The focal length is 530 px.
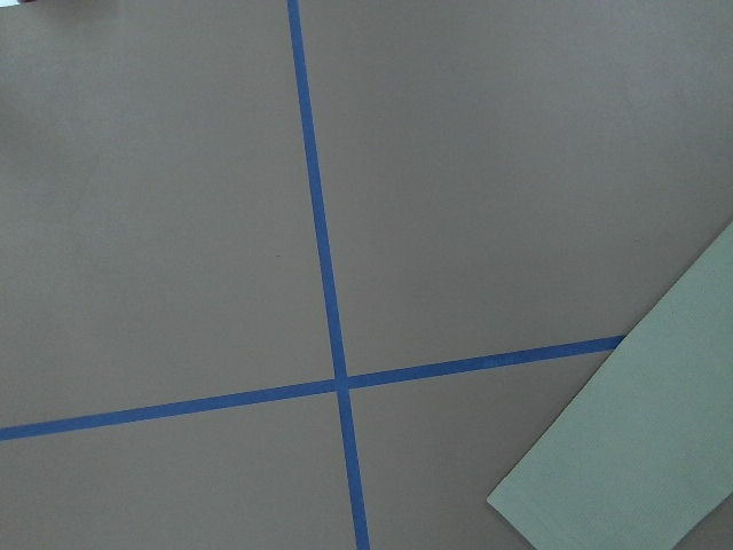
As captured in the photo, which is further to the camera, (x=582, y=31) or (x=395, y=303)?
(x=582, y=31)

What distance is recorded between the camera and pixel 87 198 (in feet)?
1.54

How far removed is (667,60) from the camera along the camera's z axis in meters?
0.47

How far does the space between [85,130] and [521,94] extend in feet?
1.28

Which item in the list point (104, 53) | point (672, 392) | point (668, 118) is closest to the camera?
point (672, 392)

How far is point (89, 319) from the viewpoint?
45.0 cm

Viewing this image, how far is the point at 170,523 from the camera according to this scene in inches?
16.49

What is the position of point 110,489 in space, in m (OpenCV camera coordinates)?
(-0.205, 0.170, 0.425)

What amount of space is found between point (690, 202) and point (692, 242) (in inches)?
1.36

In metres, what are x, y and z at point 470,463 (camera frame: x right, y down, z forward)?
(0.080, 0.145, 0.416)

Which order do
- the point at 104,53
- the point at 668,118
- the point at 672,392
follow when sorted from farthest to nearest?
the point at 104,53 > the point at 668,118 > the point at 672,392

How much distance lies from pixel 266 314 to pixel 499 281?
196 millimetres

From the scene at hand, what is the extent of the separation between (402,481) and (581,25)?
423 mm

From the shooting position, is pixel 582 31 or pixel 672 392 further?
pixel 582 31

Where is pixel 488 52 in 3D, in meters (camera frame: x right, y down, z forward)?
(0.108, -0.202, 0.476)

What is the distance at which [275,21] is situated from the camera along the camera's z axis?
49.0 centimetres

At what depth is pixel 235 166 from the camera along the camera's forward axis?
46.7 cm

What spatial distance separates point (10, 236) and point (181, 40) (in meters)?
0.23

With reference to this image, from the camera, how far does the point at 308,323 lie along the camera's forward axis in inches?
17.36

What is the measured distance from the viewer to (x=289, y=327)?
0.44m

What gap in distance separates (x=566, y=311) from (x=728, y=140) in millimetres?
207

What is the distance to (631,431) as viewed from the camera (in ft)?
1.36
